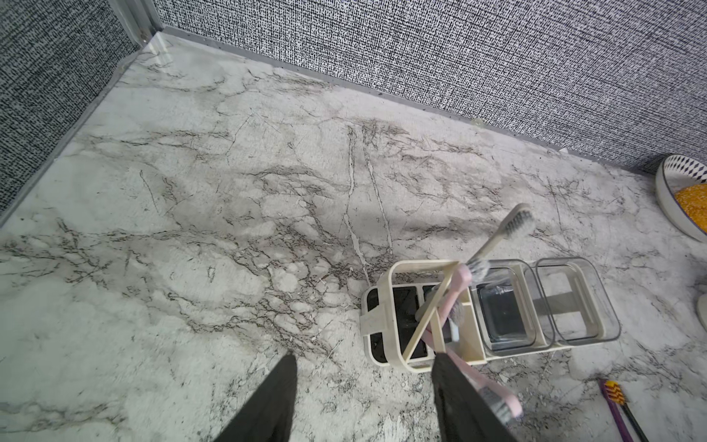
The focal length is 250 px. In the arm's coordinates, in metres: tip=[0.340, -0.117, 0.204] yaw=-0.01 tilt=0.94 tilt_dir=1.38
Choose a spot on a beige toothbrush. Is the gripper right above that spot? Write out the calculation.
Beige toothbrush: at (514, 224)
Where the gripper would land: (319, 357)
Offset right in the image ≈ 0.098 m
Offset up in the image ≈ 0.071 m
Image right, in the arm's axes = (cos(yaw), sin(yaw)) = (cos(-0.01), sin(-0.01)) = (1.000, -0.010)
Image up, in the arm's axes = (-sin(yaw), cos(yaw)) = (0.010, 1.000)
Move = offset right * image right + offset up * image up = 0.098 * (1.000, -0.010) + 0.071 * (0.010, 1.000) = (0.099, 0.070) m
Target = tip + move = (0.340, -0.117) + (0.099, 0.070) = (0.439, -0.047) m
Distance to move = sqrt(0.099^2 + 0.070^2) = 0.121 m
Lined up (within 0.02 m)? 0.121 >= 0.02, so no
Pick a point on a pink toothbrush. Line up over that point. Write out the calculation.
Pink toothbrush: at (455, 295)
Where the gripper would land: (319, 357)
Offset right in the image ≈ 0.090 m
Offset up in the image ≈ 0.042 m
Image right, in the arm's axes = (cos(yaw), sin(yaw)) = (cos(-0.01), sin(-0.01)) = (1.000, -0.010)
Image up, in the arm's axes = (-sin(yaw), cos(yaw)) = (0.010, 1.000)
Move = offset right * image right + offset up * image up = 0.090 * (1.000, -0.010) + 0.042 * (0.010, 1.000) = (0.090, 0.041) m
Target = tip + move = (0.340, -0.117) + (0.090, 0.041) = (0.430, -0.076) m
Distance to move = sqrt(0.090^2 + 0.041^2) = 0.099 m
Lined up before moving (within 0.02 m)? 0.099 >= 0.02, so no
